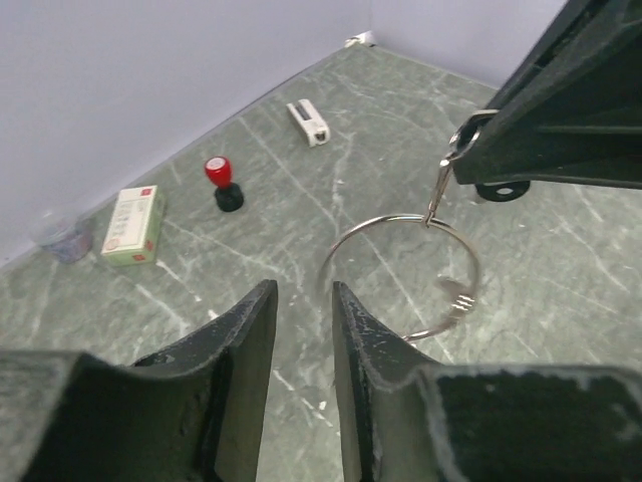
If you stood in front of the camera looking at it, would the small silvery key at [455, 297] be on your left? Answer: yes
Placing cropped thumbnails of the small silvery key at [455, 297] and the red-topped black stamp side by side in their original left-to-right order, which would be at the left end, the small silvery key at [455, 297] or the red-topped black stamp? Answer: the red-topped black stamp
Which direction, right or left, do you sweep the red-topped black stamp to get it farther from the gripper, as the camera sees it? Answer: left
